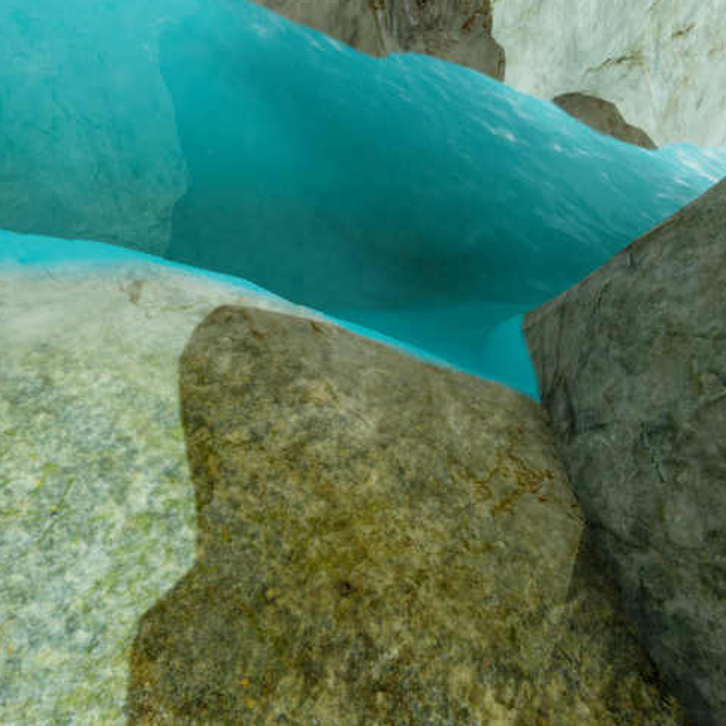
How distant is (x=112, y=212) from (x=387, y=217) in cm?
830

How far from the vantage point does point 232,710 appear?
402cm

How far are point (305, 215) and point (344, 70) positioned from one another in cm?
452

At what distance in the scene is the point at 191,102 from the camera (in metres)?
14.1

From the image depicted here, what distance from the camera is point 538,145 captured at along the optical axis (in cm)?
1686

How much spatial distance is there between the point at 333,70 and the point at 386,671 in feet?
51.1

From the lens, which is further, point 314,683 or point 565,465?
point 565,465

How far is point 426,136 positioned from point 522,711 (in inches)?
625

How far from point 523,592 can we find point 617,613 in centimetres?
125

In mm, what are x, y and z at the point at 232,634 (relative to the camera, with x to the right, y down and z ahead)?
(-1146, 2383, 4319)

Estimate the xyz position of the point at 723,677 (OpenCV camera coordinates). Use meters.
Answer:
(3.63, 3.15, 4.80)

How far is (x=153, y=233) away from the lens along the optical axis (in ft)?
45.6

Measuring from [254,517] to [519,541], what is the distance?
3131 millimetres

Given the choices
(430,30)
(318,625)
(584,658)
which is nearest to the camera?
(318,625)

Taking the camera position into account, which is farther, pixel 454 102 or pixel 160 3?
pixel 454 102

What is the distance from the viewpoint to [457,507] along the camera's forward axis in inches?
227

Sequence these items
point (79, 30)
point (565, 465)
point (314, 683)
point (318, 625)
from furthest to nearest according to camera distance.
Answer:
point (79, 30) → point (565, 465) → point (318, 625) → point (314, 683)

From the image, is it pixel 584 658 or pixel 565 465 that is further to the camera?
pixel 565 465

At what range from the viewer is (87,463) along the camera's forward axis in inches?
188

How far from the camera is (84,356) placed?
215 inches

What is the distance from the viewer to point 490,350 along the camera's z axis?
976cm

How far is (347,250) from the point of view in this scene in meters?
16.3

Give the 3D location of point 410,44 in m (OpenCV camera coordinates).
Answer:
(1.58, -10.65, 15.59)
